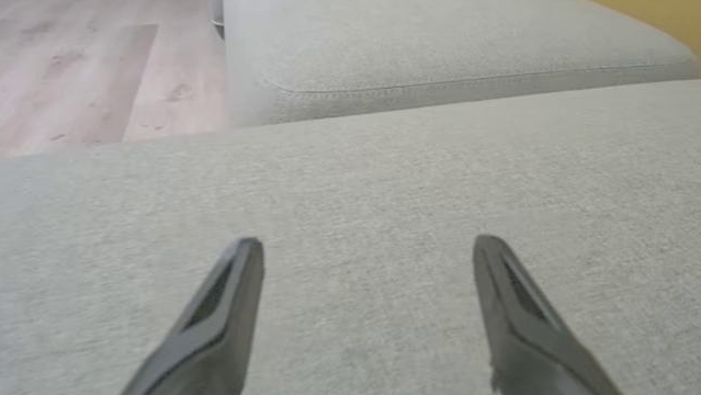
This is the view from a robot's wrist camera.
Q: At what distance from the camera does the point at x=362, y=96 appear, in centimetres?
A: 54.0cm or so.
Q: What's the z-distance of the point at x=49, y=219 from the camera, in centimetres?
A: I'd estimate 25.1cm.
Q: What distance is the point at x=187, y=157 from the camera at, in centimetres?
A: The point at x=187, y=157 sits about 31.3cm away.
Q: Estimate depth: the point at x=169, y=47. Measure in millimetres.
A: The camera is 1851mm from the point at x=169, y=47.
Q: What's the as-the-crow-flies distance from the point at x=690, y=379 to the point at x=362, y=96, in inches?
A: Around 16.7in, point to point.
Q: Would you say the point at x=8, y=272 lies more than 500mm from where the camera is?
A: no
